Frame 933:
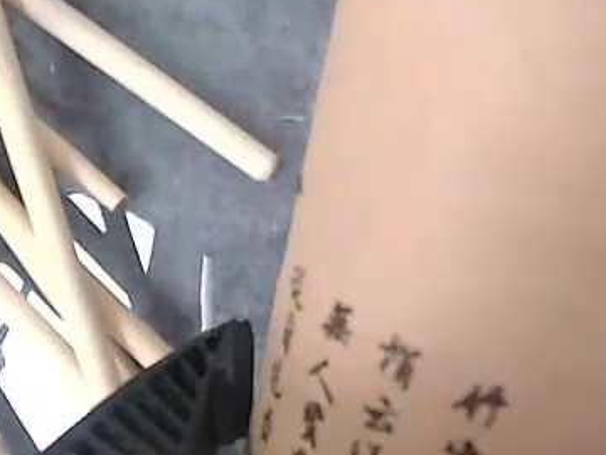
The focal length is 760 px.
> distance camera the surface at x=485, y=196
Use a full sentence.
The scene depth at the surface at x=485, y=196 is 7.4 centimeters.
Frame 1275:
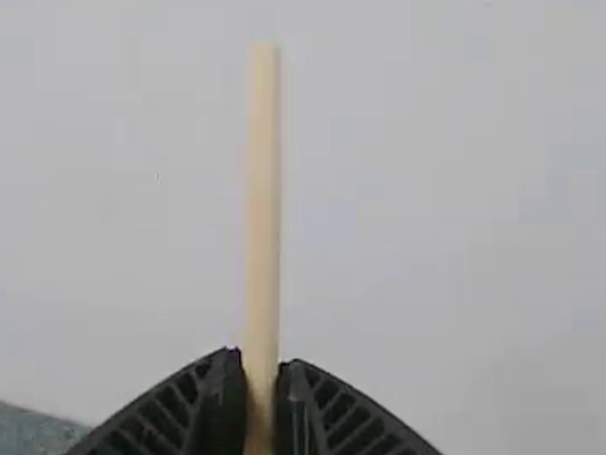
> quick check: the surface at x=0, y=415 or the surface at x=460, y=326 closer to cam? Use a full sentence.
Looking at the surface at x=0, y=415 and the surface at x=460, y=326, what sits nearer the lens is the surface at x=460, y=326.
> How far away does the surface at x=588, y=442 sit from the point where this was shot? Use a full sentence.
The surface at x=588, y=442 is at a depth of 39.7 centimeters.
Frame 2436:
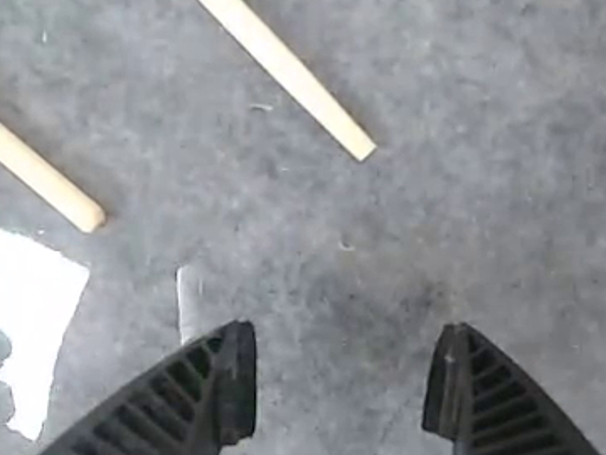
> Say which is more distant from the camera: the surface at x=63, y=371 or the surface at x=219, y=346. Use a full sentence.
In terms of distance to the camera, between the surface at x=63, y=371 and the surface at x=219, y=346 the larger belongs to the surface at x=63, y=371.
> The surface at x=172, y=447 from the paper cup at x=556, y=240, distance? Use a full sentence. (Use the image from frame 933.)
A string stretched from the surface at x=172, y=447 to the paper cup at x=556, y=240 would measure 5.7 centimeters.
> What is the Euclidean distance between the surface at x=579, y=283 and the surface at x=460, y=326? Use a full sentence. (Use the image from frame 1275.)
Going straight from the surface at x=579, y=283 to the surface at x=460, y=326 covers 6.0 centimeters.
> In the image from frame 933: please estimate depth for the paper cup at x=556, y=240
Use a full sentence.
Relative to the camera, the paper cup at x=556, y=240 sits at a depth of 7.2 centimeters.
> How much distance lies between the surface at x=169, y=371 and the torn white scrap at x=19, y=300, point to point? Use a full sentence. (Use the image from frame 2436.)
Taking depth into account, the surface at x=169, y=371 and the torn white scrap at x=19, y=300 are 5.5 centimeters apart.
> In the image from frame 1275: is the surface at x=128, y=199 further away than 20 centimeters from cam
yep
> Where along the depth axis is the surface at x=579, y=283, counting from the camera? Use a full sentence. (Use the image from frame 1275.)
As far as I can tell, the surface at x=579, y=283 is 36.1 centimeters from the camera.
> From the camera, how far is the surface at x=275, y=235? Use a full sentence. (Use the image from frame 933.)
The camera sees the surface at x=275, y=235 at a depth of 13.8 centimeters.
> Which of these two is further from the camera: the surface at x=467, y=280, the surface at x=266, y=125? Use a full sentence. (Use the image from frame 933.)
As for the surface at x=467, y=280 and the surface at x=266, y=125, the farther away is the surface at x=266, y=125.
